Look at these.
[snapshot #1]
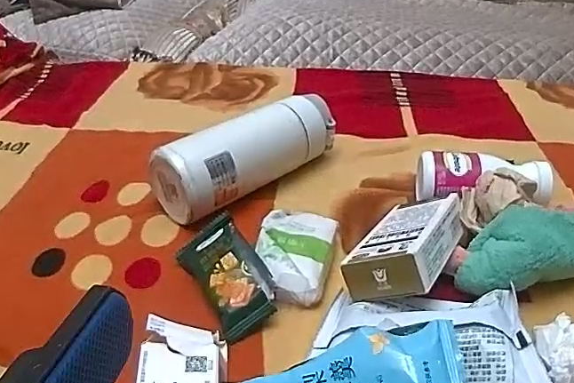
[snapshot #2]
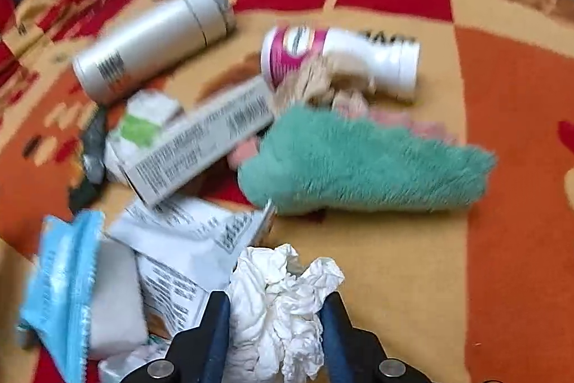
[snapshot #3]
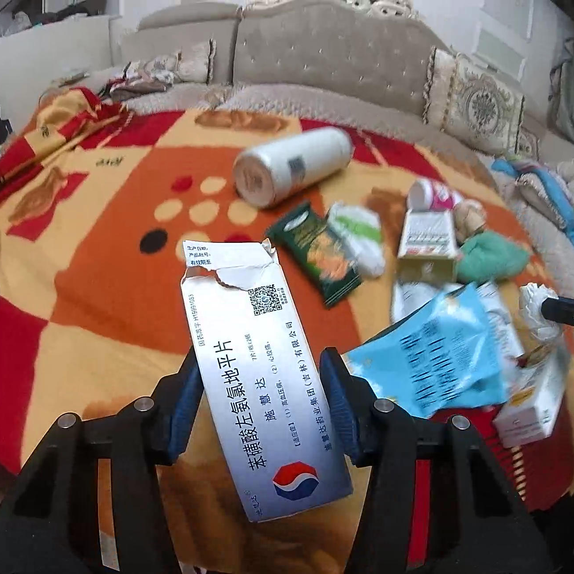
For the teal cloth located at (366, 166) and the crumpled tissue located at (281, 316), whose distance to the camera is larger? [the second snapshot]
The teal cloth is the farther one.
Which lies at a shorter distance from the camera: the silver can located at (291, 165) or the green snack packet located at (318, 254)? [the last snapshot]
The green snack packet, it seems.
